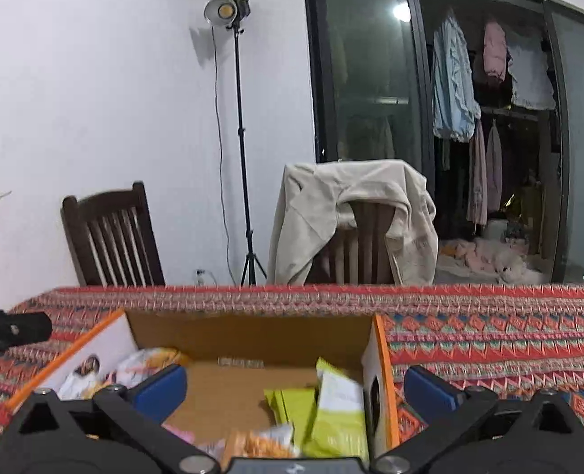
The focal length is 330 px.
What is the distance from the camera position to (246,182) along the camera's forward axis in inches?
71.02

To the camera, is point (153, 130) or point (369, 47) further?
point (369, 47)

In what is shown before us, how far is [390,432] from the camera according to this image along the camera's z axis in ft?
0.58

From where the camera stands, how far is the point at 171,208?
1373 millimetres

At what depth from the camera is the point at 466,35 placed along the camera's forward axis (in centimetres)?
207.9

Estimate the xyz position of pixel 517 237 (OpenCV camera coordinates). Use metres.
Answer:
(2.537, -0.093, 3.146)

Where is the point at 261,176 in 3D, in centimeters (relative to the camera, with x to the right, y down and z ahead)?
(-16.9, -33.5, 181.2)

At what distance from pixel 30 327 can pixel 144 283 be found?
3.440ft

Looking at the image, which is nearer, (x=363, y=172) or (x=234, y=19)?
(x=363, y=172)

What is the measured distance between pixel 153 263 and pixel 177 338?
0.86 meters

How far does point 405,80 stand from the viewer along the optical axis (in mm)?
1795

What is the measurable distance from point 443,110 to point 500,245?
1670mm

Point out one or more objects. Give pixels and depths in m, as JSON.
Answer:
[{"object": "orange snack bag", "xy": [260, 445], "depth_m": 0.197}, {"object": "open cardboard box", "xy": [251, 333], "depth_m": 0.372}, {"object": "green packets", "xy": [332, 409], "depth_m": 0.240}, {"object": "patterned tablecloth", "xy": [498, 342], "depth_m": 0.376}]

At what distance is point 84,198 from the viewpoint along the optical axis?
0.84m

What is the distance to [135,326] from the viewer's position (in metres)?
0.40

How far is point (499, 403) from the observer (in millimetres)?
71

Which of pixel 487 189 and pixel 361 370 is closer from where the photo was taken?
pixel 361 370

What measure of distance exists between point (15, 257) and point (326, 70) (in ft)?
5.82
